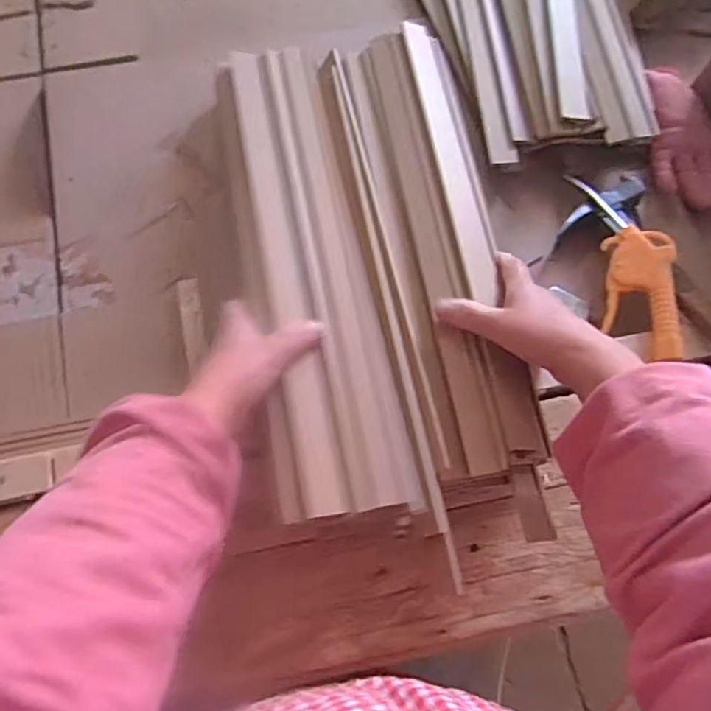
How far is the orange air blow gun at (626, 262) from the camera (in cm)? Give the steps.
Edges: (565, 177), (683, 359)
True span ≈ 20.1 cm
Span in the image = sqrt((683 - 565)^2 + (359 - 177)^2) = 217 px
Focal length ≈ 580 px
Distance from the camera = focal length * true span / span in the image = 580 * 20.1 / 217 = 53.7 cm
